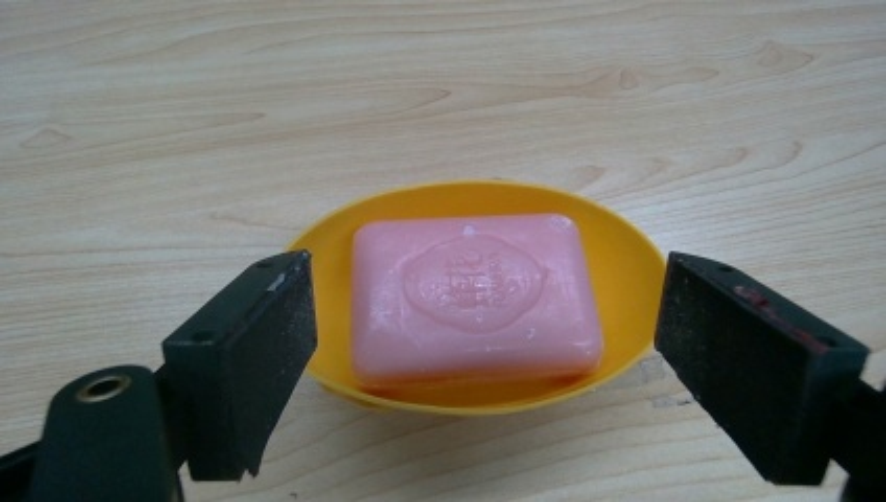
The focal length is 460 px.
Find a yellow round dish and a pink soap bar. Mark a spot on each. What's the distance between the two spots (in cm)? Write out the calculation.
Yellow round dish: at (625, 262), depth ~ 15.5 cm
Pink soap bar: at (475, 308), depth ~ 13.7 cm
Gap in the image plane ~ 5.4 cm
Depth gap = 15.5 - 13.7 = 1.8 cm
Total distance = sqrt(gap in the image plane**2 + depth gap**2) = sqrt(5.4**2 + 1.8**2) = 5.7 cm
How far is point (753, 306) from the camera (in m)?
0.073
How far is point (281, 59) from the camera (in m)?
0.254
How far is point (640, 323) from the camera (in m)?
0.144
